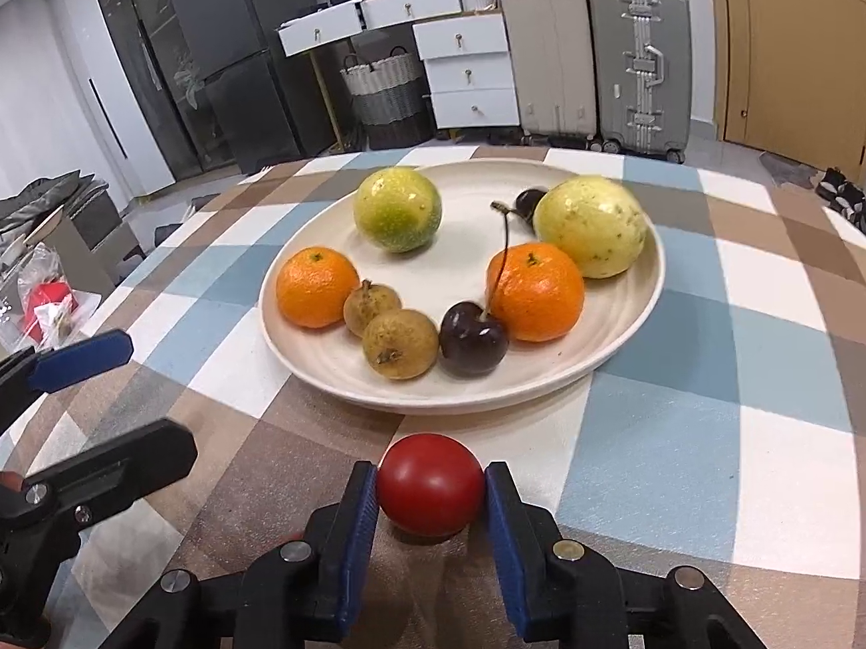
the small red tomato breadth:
3.1 cm.
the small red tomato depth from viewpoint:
10.9 cm.
